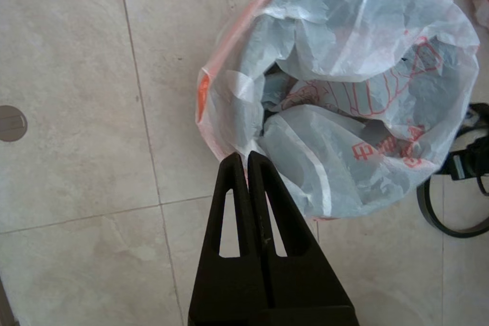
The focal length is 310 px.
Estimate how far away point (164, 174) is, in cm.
57.5
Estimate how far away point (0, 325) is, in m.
0.55
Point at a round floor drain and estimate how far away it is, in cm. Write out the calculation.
Location: (6, 123)
Opposite edges: (7, 105), (7, 142)
Size in the image = 142 − 105 = 37 px
Real size ≈ 6.1 cm
Depth = focal length × real size / size in the image = 310 × 6.1 / 37 = 51.1 cm
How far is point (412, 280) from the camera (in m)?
0.71
